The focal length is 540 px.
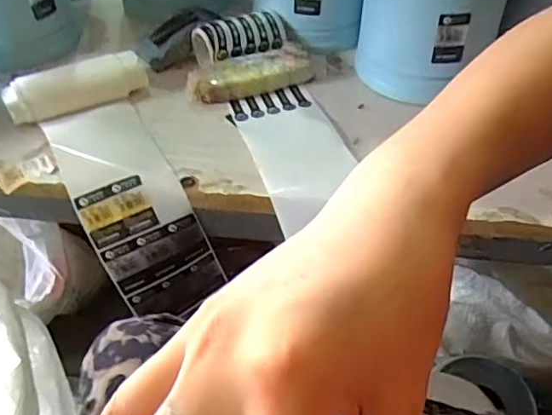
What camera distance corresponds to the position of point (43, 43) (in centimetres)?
66.7

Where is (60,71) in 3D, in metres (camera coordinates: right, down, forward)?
(-0.237, -0.150, 0.598)

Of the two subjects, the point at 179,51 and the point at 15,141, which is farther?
the point at 179,51

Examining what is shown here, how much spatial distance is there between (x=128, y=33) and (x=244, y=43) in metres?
0.219

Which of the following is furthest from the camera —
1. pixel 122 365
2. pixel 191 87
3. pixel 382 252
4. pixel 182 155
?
pixel 191 87

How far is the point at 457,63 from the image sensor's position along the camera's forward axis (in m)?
0.589

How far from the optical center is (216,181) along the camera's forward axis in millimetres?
529

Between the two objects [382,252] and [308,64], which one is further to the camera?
[308,64]

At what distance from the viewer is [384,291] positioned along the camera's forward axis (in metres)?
0.170

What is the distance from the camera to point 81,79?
0.600 m

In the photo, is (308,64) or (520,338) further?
(520,338)

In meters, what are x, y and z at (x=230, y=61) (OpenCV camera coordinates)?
(-0.052, -0.168, 0.625)

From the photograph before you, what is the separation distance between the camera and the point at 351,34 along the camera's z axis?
27.26 inches

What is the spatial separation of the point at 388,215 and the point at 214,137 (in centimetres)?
41.4

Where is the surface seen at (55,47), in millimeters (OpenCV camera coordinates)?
(-276, -201, 681)

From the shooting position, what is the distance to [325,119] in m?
0.595

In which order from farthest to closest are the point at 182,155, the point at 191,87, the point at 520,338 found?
the point at 520,338
the point at 191,87
the point at 182,155

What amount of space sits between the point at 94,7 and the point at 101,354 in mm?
547

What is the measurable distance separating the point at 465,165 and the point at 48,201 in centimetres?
44.0

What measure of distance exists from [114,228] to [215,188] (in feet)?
0.335

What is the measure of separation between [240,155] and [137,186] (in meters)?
0.108

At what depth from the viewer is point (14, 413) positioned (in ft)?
1.449

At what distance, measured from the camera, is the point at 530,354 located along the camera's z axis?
79.9 cm
